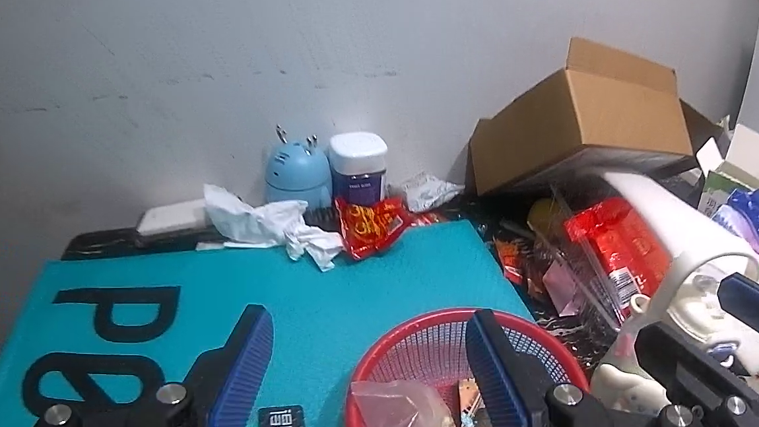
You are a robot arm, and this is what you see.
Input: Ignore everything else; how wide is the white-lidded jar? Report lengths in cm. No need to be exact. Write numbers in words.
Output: seven centimetres
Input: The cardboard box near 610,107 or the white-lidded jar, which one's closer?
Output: the cardboard box
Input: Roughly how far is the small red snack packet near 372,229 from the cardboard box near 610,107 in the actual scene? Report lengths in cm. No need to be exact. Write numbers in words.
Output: thirty-one centimetres
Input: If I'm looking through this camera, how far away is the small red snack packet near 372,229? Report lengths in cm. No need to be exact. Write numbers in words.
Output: forty-six centimetres
